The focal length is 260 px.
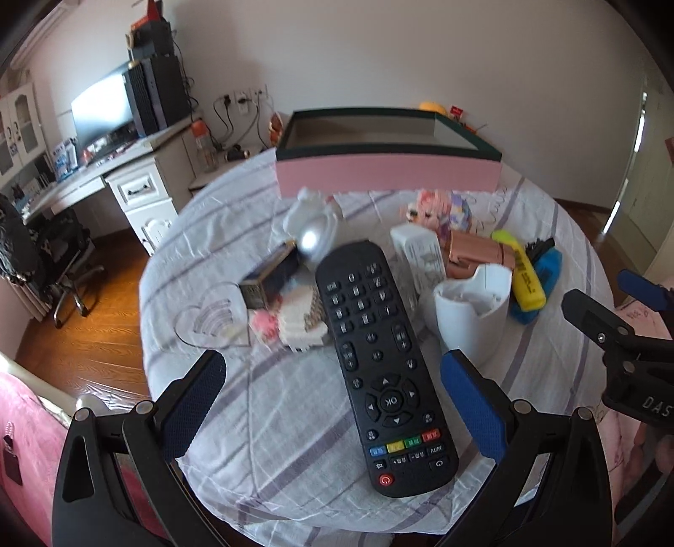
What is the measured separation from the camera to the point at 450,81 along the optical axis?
1.016m

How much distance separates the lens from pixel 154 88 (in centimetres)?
67.0

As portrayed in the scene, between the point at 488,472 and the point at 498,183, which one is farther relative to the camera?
the point at 498,183

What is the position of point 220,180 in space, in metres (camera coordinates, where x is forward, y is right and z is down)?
(0.353, -0.168, -0.148)

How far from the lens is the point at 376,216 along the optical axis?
259mm

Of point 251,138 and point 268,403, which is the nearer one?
point 268,403

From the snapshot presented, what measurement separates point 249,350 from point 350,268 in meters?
0.086

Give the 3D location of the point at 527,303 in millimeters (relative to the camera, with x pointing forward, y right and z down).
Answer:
(147, 141, 19)

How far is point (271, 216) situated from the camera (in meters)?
0.269

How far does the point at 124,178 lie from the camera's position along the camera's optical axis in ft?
2.453

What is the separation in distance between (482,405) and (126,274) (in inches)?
71.15

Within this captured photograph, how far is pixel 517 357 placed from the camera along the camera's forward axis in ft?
0.461

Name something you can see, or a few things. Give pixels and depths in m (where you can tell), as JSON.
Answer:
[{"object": "office chair", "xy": [55, 256]}, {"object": "white cup", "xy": [470, 313], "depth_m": 0.121}, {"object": "black remote", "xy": [381, 362], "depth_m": 0.126}, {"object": "white figurine", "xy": [312, 221], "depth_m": 0.202}, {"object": "small dark carton", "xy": [272, 277], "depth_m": 0.178}, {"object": "striped round table", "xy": [270, 425], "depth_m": 0.128}]

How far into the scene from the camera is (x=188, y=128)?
0.933 m

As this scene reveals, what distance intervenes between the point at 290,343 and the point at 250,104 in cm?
136.9

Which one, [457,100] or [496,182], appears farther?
[457,100]

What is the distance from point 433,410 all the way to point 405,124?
506 mm

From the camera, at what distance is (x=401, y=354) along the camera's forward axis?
126 mm
